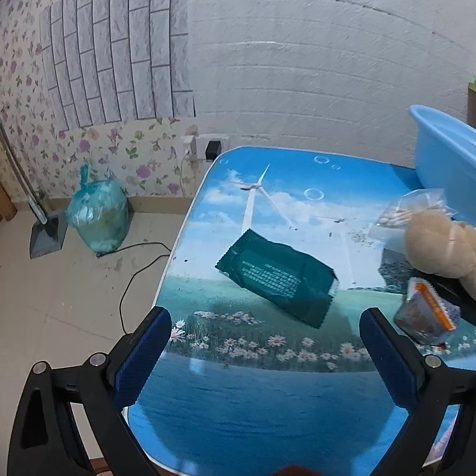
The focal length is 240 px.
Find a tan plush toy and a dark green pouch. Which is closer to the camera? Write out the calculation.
Tan plush toy: pixel (457, 255), depth: about 11.8 cm
Dark green pouch: pixel (277, 276), depth: about 16.9 cm
Depths: 11.8 < 16.9
Closer to the camera: tan plush toy
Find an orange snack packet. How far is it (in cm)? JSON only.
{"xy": [424, 312], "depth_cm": 12.6}
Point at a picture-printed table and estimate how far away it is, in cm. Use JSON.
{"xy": [271, 401], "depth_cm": 12.0}
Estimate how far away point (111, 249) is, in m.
0.849
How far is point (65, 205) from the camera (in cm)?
96.8
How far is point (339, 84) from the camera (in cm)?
56.0
